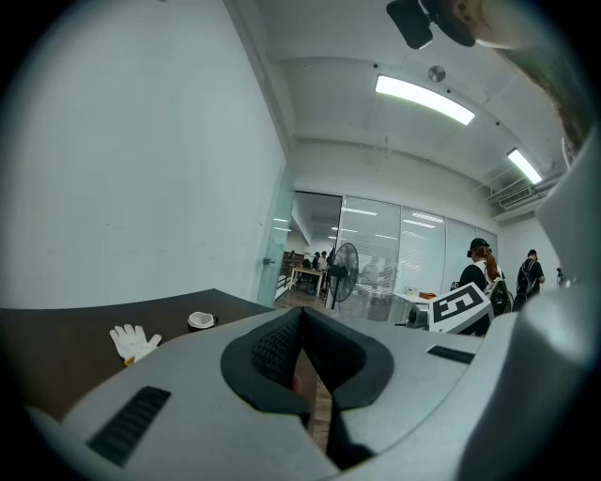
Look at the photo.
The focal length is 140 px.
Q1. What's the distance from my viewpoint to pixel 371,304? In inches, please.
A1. It's roughly 98.0in from the lens.

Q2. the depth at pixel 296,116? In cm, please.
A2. Estimated at 226.2cm.

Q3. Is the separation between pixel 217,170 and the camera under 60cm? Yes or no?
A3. No

